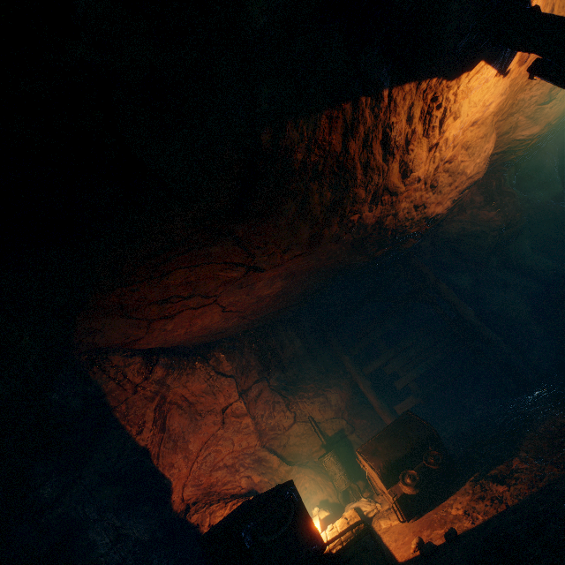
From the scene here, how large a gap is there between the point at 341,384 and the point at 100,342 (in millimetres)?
7104

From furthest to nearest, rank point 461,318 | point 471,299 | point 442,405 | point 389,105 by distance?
point 471,299
point 442,405
point 461,318
point 389,105

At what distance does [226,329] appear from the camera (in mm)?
7637

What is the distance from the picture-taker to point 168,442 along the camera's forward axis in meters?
6.75

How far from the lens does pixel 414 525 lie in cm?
476

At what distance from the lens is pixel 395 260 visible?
8617mm

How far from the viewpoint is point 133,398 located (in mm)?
5785

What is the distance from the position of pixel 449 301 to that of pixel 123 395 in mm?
8180

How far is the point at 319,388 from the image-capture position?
9266 mm

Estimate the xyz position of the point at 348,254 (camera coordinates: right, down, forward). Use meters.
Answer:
(1.40, -0.59, 6.03)

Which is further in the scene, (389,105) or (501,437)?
(501,437)

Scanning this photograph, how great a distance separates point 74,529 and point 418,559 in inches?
203

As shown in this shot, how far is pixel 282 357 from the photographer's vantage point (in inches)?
372

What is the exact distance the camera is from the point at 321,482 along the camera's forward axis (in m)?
7.66

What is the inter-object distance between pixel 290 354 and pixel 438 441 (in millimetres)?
4941

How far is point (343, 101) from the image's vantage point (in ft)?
10.9

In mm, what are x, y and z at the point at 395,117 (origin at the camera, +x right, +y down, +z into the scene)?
(1603, -2327, 3992)

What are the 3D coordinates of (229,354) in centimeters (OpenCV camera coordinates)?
(-147, 202, 793)

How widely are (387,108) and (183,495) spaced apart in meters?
8.64

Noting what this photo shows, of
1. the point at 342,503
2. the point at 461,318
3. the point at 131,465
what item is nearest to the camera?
the point at 131,465

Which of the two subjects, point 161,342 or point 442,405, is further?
point 442,405

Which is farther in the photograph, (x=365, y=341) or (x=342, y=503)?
(x=365, y=341)

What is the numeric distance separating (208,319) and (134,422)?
2590 mm
